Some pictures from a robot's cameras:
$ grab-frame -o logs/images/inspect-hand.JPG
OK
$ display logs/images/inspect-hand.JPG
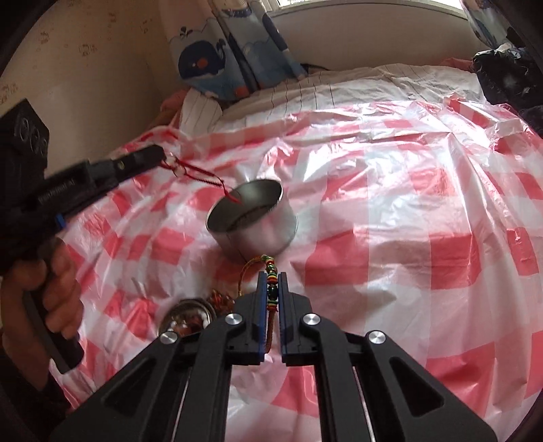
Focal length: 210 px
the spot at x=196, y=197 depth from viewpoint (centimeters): 33.6
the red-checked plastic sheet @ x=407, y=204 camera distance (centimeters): 18.3
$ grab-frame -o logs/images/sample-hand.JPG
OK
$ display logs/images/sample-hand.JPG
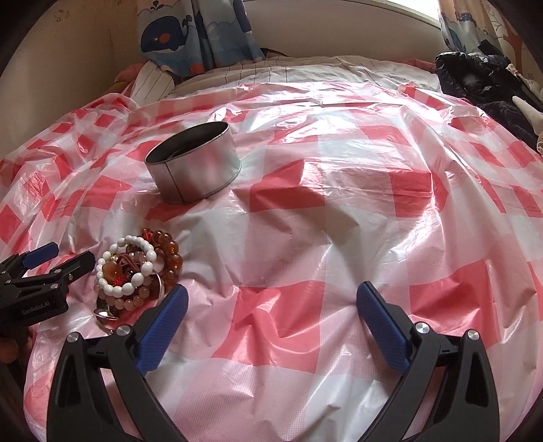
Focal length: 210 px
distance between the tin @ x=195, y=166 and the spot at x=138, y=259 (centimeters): 9.2
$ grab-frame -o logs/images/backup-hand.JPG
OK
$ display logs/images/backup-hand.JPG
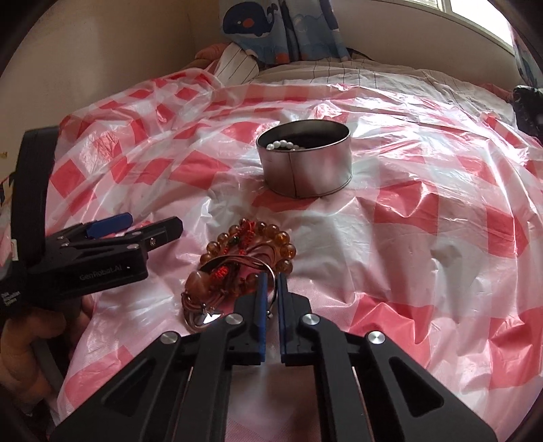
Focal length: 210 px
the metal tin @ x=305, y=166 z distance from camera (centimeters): 17.3
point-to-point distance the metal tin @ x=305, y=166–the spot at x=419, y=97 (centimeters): 48.8
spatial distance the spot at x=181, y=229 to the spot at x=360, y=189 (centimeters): 16.1
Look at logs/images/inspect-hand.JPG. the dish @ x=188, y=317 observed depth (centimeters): 18.0
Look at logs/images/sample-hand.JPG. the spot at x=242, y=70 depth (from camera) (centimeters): 60.6
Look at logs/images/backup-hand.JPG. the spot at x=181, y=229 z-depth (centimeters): 16.1
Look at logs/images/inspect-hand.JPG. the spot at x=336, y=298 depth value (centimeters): 15.3
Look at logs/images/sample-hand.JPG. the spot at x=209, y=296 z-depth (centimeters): 12.1
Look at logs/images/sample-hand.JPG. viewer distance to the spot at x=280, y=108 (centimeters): 31.1
